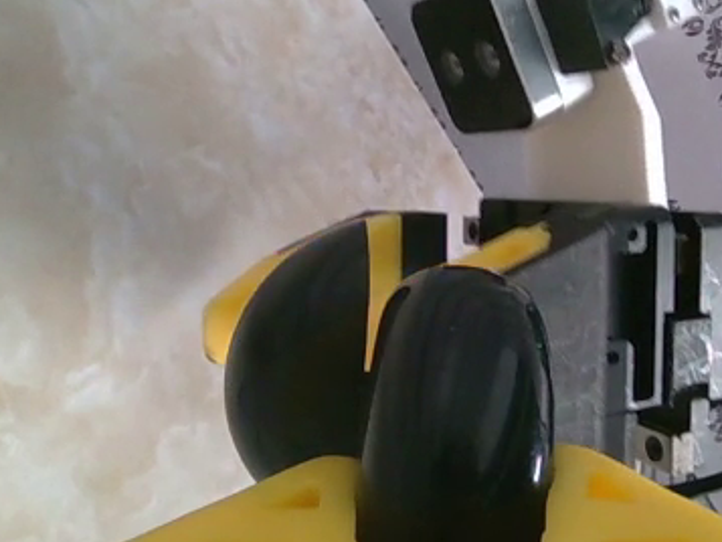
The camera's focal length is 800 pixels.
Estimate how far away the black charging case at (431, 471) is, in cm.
8.1
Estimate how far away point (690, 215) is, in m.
0.18
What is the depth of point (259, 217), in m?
0.37
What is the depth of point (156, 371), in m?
0.28
